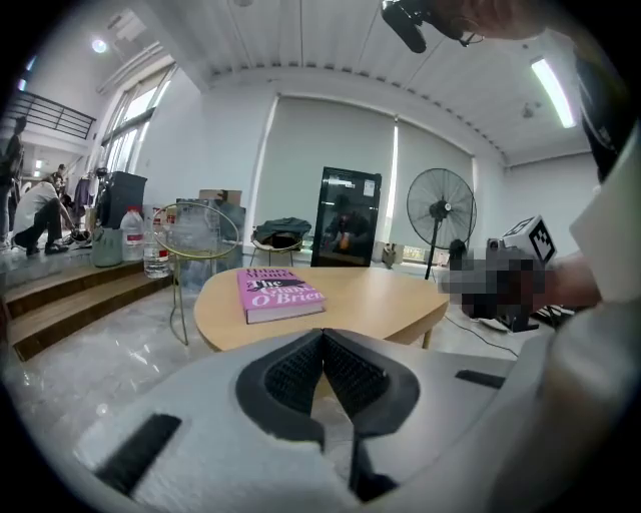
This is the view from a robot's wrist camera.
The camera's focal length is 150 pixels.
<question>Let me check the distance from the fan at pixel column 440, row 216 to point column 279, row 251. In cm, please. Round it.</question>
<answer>About 155 cm apart.</answer>
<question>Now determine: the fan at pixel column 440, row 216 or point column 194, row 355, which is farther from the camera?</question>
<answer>The fan at pixel column 440, row 216 is further away.</answer>
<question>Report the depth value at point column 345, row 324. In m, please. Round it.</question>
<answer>It's about 0.27 m away.</answer>
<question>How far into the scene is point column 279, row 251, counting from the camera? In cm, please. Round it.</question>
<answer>It's roughly 125 cm from the lens.</answer>
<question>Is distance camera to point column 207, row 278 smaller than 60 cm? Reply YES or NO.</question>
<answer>NO.</answer>
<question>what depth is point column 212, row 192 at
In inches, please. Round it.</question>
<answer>60 in from the camera.</answer>
